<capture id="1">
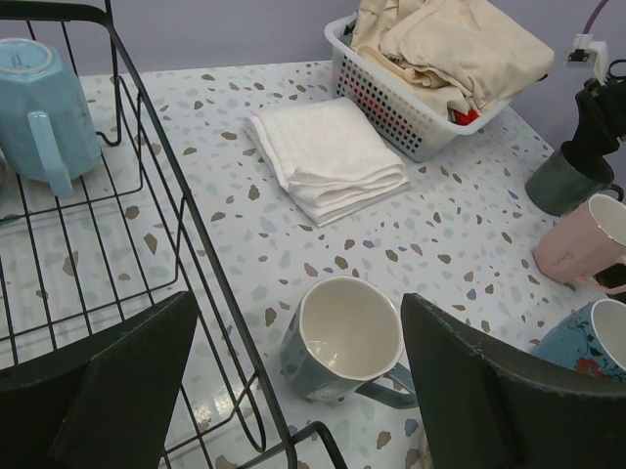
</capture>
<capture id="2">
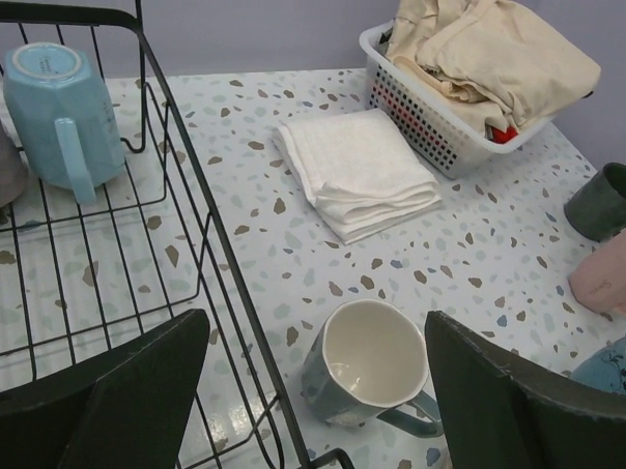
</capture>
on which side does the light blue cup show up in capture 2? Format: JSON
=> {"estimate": "left"}
